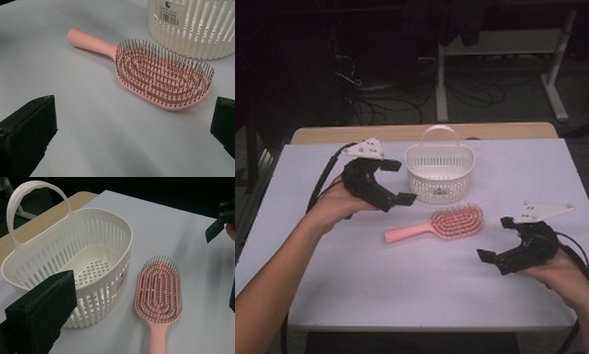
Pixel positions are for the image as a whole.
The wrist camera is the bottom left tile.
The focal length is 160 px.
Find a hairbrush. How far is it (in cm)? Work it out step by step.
Pixel: (159, 290)
Opposite edges: (133, 304), (181, 304)
Apparent size = 181 − 133 = 48 px
True size ≈ 7.9 cm
Distance from the camera = focal length × true size ÷ apparent size = 160 × 7.9 ÷ 48 = 26.3 cm
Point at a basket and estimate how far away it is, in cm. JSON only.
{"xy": [67, 262], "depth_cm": 25.9}
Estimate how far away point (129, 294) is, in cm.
27.1
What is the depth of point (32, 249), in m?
0.192
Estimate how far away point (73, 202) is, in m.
0.501
